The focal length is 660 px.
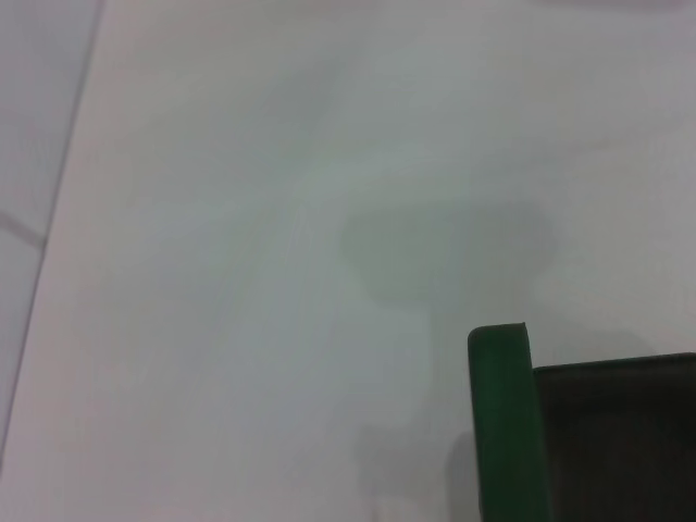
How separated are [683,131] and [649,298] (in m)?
0.08

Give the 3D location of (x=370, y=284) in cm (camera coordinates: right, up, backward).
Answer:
(1.5, -1.0, -34.1)

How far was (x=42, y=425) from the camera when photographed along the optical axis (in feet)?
1.29

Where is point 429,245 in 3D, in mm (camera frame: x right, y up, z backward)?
(45, 10, -336)

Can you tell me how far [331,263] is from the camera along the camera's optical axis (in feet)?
1.17

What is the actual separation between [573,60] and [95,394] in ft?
1.06

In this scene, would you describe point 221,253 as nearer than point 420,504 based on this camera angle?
No

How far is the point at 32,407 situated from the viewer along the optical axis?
1.314ft

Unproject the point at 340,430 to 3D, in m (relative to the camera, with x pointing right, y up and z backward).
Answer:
(0.000, -0.079, -0.315)

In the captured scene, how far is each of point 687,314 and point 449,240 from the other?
110 mm

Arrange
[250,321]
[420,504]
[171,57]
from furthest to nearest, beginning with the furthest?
[171,57], [250,321], [420,504]

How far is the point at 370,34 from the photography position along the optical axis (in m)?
0.41

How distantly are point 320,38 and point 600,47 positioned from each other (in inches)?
6.89

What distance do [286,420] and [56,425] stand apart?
5.97 inches

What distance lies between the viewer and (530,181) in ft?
1.08

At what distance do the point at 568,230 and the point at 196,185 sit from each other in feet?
0.76

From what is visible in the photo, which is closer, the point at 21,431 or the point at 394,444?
the point at 394,444

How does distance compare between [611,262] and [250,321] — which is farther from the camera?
[250,321]

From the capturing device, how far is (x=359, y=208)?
36.3cm

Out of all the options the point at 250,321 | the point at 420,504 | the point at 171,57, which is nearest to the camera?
the point at 420,504

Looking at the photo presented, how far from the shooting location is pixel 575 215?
311 millimetres

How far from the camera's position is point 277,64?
439mm

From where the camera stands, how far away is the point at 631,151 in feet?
1.03
